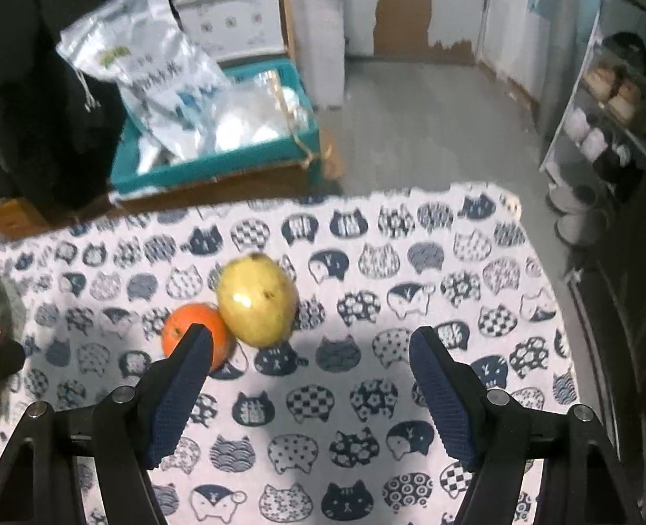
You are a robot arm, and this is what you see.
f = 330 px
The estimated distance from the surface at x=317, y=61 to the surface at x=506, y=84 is 1.00 m.
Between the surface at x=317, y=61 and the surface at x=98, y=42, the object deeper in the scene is the surface at x=317, y=61.
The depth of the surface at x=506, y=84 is 1.24 m.
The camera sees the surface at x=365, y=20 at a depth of 1.19 m.
